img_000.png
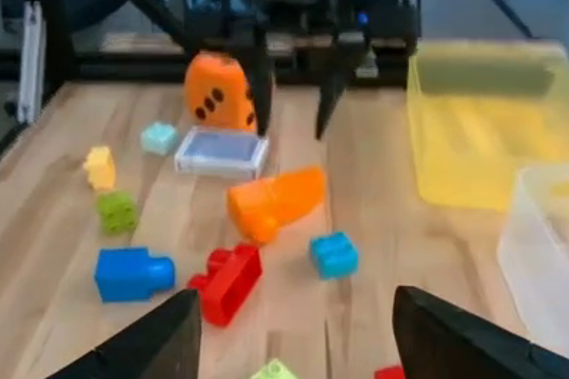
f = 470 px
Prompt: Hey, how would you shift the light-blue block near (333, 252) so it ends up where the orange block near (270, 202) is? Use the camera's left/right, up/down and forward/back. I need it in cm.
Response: left by 5.2 centimeters / up by 4.4 centimeters / forward by 3.4 centimeters

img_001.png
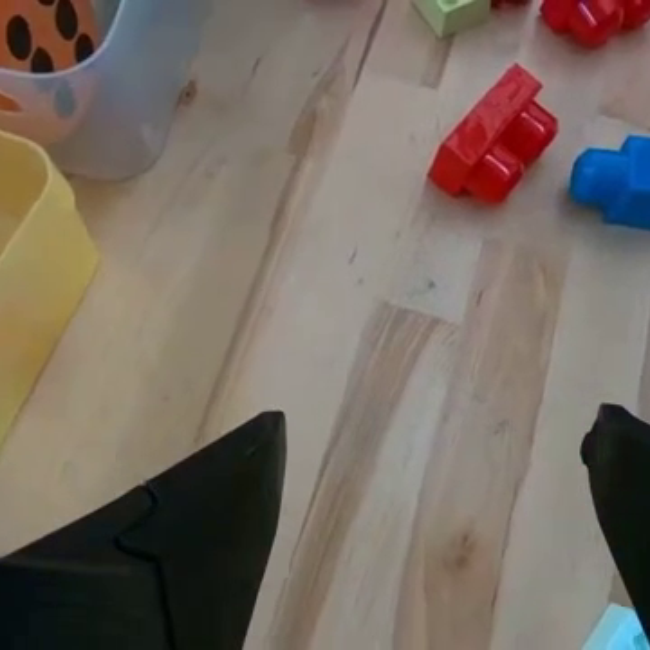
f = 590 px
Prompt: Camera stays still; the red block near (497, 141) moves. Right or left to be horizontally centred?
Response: left

